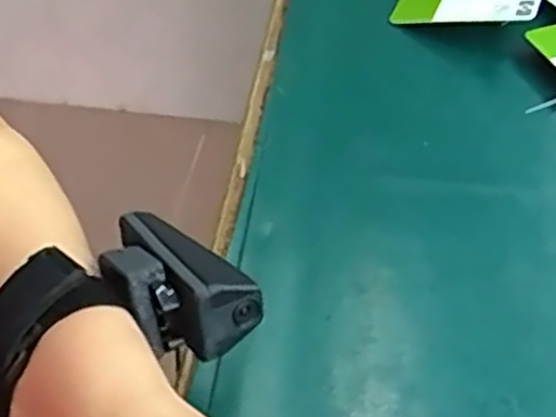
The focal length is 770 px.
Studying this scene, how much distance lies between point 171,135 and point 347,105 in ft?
3.492

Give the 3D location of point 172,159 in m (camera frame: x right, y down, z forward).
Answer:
(-0.197, -0.093, 1.492)

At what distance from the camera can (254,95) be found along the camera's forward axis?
47.5 cm

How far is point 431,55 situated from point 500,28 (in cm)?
4.9

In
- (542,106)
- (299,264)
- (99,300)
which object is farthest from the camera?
(542,106)

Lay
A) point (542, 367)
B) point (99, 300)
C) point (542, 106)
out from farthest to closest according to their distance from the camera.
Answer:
point (542, 106), point (542, 367), point (99, 300)

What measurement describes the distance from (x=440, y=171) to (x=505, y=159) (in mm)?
42

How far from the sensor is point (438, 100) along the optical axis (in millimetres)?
471

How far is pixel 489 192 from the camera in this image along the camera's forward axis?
41.4cm

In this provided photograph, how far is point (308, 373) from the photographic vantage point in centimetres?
35.6

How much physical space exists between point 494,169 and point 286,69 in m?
0.149

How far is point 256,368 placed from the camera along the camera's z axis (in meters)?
0.358

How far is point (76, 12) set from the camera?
133.3 cm

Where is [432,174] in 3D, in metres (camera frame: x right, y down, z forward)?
(0.087, -0.019, 0.424)

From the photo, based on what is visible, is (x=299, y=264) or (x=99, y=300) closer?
(x=99, y=300)

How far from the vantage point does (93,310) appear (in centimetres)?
27.8

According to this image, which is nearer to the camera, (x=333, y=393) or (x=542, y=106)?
(x=333, y=393)

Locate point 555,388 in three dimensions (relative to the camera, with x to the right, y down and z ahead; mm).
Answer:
(125, 81, 335)

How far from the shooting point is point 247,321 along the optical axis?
0.293 meters

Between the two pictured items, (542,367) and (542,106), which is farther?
(542,106)

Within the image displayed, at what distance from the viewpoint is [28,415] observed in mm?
265

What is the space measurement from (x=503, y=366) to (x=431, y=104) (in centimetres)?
18.6

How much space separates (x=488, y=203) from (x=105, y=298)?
217 millimetres
